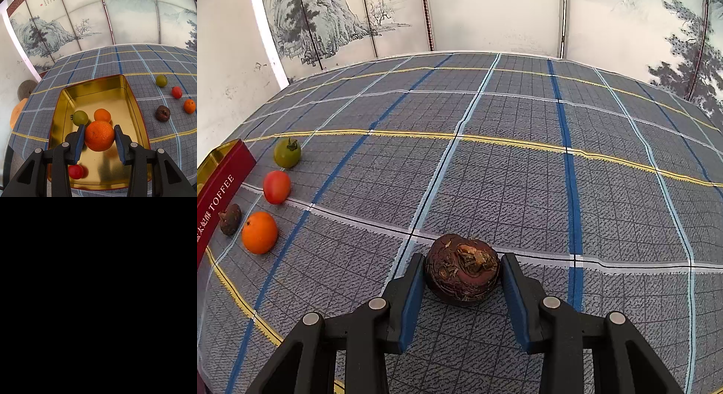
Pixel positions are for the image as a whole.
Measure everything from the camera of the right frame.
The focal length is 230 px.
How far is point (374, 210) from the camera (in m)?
0.163
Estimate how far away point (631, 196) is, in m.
0.150
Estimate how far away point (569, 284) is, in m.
0.115
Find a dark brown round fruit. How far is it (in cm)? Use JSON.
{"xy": [462, 269], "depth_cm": 10.6}
